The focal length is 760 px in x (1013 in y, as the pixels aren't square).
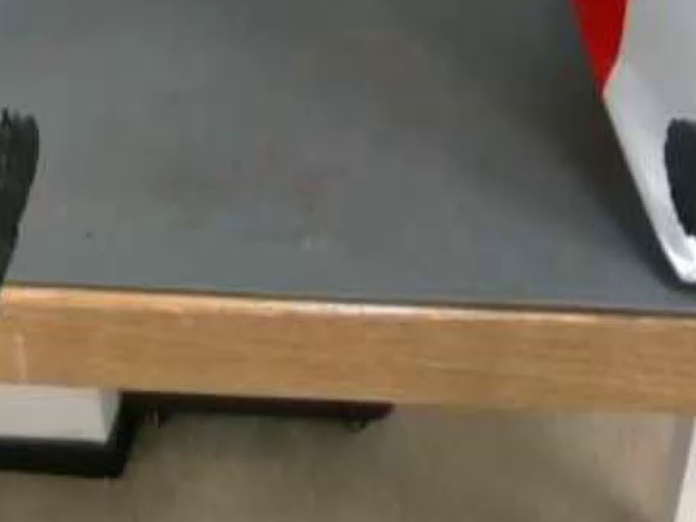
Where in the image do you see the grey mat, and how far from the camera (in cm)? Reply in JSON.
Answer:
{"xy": [87, 33], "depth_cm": 35.1}

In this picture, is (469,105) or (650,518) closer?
(469,105)

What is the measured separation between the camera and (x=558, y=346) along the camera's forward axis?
8.37 inches

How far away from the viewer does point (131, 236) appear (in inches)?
9.37

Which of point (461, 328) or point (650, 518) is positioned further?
point (650, 518)

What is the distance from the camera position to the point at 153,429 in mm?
1290

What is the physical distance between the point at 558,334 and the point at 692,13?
0.070 meters

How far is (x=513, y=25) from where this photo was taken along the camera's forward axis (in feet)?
1.107

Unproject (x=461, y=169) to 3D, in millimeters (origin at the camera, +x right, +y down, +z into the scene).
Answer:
(38, -24, 259)

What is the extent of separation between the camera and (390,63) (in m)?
0.316

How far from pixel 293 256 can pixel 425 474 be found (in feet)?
3.418

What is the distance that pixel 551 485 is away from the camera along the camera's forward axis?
48.17 inches

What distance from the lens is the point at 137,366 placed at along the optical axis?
0.746ft

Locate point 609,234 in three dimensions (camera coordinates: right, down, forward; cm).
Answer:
(7.7, -0.6, 23.1)

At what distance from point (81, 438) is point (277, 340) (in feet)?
3.563

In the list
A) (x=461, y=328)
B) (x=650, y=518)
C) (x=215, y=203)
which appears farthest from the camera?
(x=650, y=518)

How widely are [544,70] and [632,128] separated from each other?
9.9 cm

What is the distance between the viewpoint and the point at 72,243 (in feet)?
0.776
